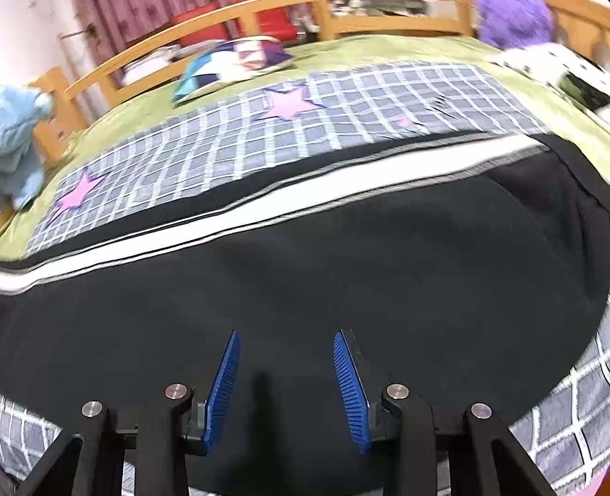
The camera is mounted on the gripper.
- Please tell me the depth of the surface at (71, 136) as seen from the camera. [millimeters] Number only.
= 904
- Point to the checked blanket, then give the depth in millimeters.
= (328, 114), 420 mm
